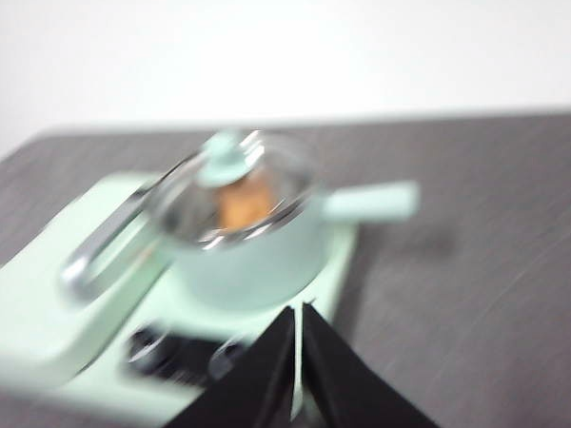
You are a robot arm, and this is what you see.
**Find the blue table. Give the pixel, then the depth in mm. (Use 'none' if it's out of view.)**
none

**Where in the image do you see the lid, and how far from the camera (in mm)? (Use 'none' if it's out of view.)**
(233, 184), 382 millimetres

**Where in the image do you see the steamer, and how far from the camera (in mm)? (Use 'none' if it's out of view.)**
(255, 260), 347 millimetres

